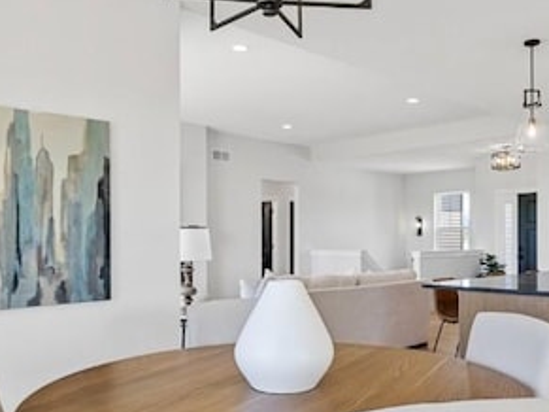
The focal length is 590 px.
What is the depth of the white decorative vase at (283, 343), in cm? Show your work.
Edges: (283, 277), (283, 394)
Physical span ≈ 33.0 cm
Span in pixels = 394 - 277 = 117 px
Depth = focal length · physical span / span in pixels = 590 · 33.0 / 117 = 166.4 cm
